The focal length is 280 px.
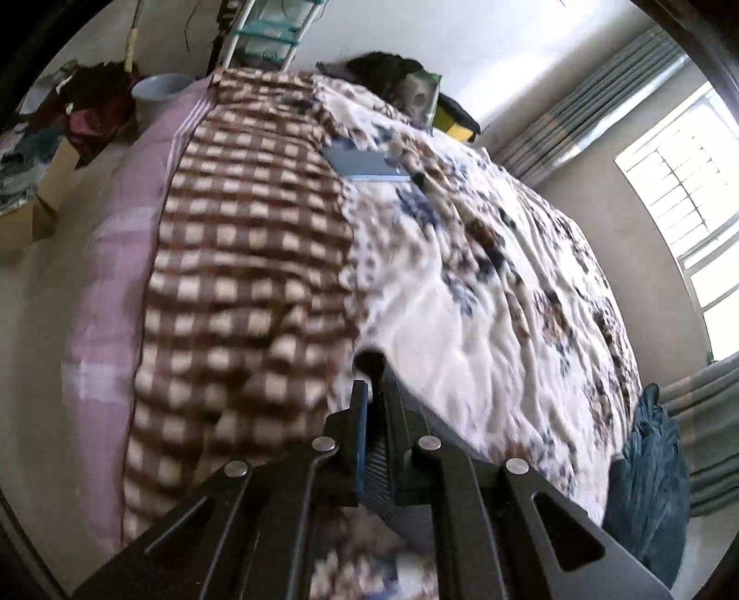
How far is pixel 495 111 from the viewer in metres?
1.294

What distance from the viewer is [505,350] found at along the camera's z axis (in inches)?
13.89

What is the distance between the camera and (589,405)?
0.482 m

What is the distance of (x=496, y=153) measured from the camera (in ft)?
5.187

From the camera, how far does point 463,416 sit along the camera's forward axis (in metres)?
0.275

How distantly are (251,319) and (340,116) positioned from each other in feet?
1.279

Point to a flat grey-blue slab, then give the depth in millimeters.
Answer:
(366, 164), 364 millimeters

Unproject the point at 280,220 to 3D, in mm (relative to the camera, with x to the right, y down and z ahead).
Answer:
(-85, -85, 248)

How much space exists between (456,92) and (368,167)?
1373 millimetres

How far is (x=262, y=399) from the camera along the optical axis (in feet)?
0.588

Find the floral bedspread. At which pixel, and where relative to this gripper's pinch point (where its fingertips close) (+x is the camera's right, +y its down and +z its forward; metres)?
[485,286], offset (0.164, -0.070, 0.252)

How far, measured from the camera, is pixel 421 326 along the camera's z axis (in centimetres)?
28.7

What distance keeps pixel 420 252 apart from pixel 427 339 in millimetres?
110

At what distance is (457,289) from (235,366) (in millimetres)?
270

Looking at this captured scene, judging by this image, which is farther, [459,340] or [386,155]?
[386,155]

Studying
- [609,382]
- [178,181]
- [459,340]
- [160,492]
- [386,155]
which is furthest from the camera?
[609,382]

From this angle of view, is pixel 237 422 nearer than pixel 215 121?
Yes

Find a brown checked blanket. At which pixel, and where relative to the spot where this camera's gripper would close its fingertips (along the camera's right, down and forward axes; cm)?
(240, 258), offset (-10.7, -7.9, 8.4)

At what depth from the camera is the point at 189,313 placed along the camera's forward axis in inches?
6.92

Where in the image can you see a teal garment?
(647,484)

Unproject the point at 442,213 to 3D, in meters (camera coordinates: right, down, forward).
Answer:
(0.107, -0.147, 0.401)
